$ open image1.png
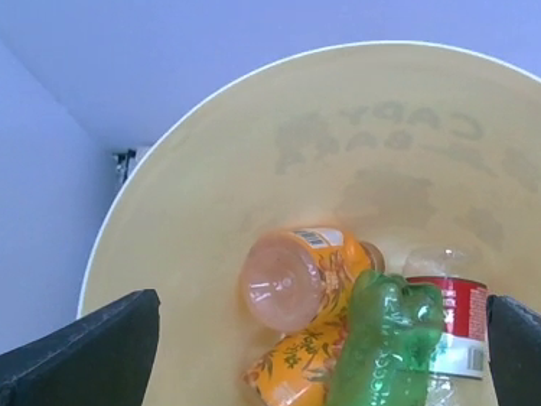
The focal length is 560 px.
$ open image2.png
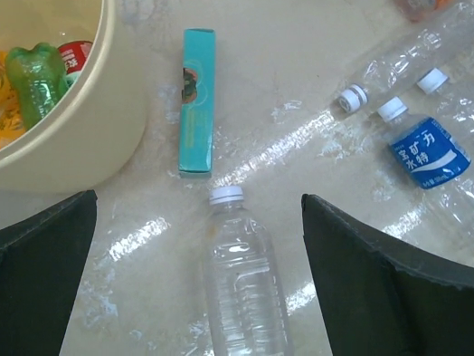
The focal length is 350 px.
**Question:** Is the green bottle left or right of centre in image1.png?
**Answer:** Right

